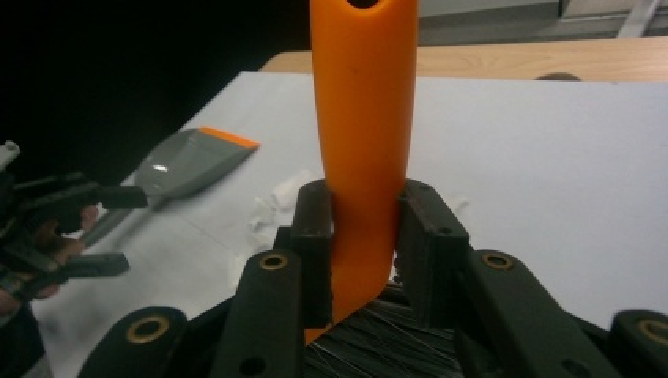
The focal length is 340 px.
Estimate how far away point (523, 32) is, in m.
1.456
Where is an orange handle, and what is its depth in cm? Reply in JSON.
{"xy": [364, 38], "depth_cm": 7.7}
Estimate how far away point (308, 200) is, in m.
0.093
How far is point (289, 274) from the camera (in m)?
0.067
